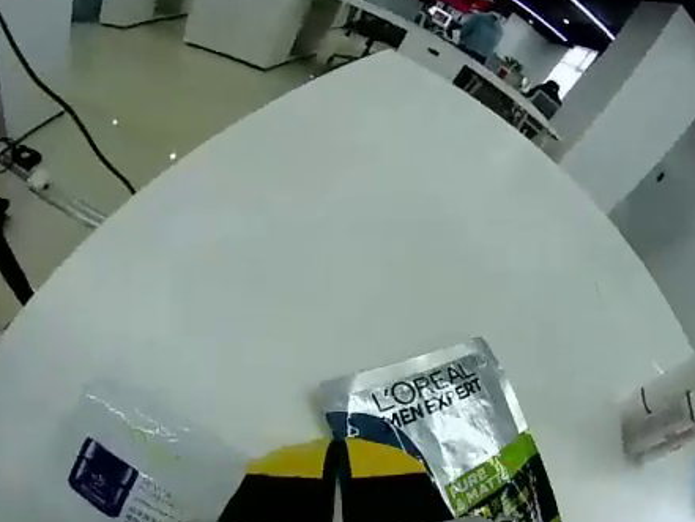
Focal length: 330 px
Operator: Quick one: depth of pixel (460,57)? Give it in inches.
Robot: 64.2 inches.
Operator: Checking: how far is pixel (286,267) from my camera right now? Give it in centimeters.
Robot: 14.6 centimeters.
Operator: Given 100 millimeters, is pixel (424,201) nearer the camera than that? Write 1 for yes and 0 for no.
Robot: 0
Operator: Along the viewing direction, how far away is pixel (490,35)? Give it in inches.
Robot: 104.8 inches.
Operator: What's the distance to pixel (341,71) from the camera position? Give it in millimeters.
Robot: 370 millimeters.
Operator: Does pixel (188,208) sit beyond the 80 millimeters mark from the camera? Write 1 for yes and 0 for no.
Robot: 1
